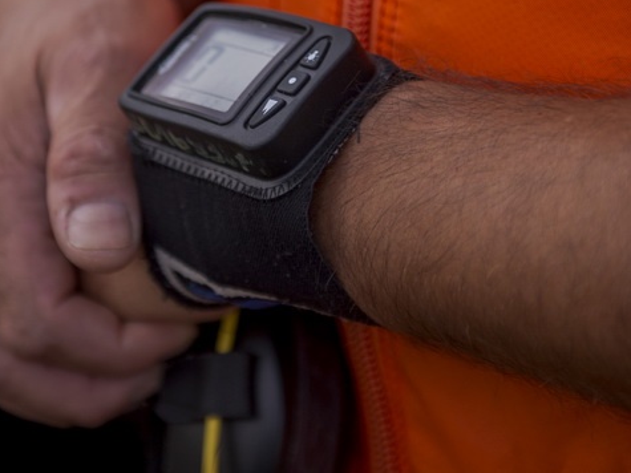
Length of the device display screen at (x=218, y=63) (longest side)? 4 cm.
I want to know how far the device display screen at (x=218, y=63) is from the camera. 38 cm.
